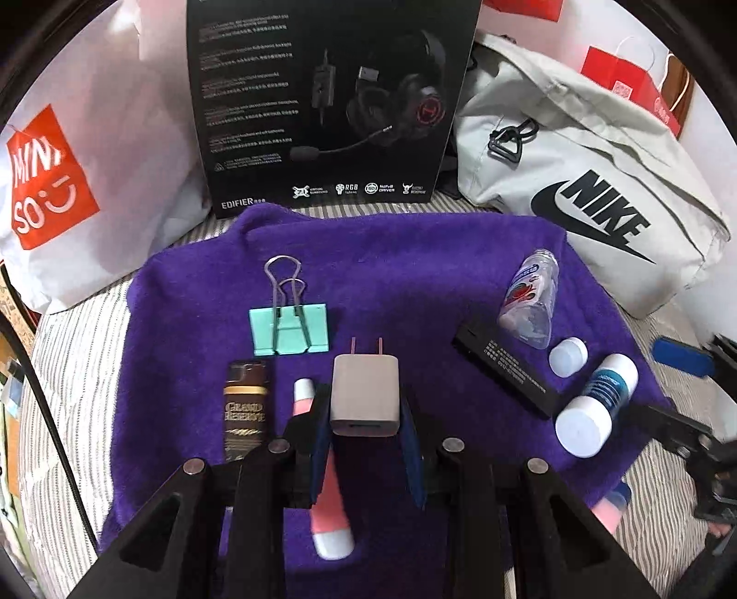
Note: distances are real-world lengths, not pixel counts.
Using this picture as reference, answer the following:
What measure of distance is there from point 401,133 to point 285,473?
0.781 ft

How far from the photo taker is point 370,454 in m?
0.13

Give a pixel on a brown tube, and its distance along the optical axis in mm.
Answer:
(244, 410), 123 mm

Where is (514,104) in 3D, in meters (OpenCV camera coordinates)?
(0.132, -0.190, 0.168)

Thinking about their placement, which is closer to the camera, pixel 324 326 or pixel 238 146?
pixel 324 326

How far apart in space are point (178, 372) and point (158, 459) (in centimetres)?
5.1

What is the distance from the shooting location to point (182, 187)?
17.5 cm

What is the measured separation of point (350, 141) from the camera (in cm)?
19.2

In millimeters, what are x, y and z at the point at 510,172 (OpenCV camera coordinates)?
(135, -137, 210)

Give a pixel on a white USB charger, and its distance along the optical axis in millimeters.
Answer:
[365,396], 100 millimeters

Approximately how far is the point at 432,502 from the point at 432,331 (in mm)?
116

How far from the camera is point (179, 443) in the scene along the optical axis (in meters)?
0.11

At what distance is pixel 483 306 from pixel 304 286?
122 millimetres

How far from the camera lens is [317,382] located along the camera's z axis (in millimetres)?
145

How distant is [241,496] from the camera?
5.5 centimetres

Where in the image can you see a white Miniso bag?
[69, 161]

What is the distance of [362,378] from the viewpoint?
0.343 ft

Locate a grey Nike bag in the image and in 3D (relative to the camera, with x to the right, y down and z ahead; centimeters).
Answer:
[590, 184], at (19.9, -11.9, 16.8)

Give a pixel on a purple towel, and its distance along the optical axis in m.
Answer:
[415, 258], 0.195 m

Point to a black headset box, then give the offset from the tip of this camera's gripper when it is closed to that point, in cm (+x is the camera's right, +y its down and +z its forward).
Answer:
(332, 102), offset (-2.3, -19.4, 3.0)

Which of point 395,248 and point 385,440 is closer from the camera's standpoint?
point 385,440

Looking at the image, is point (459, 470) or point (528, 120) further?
point (528, 120)

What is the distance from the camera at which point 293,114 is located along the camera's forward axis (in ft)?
0.53
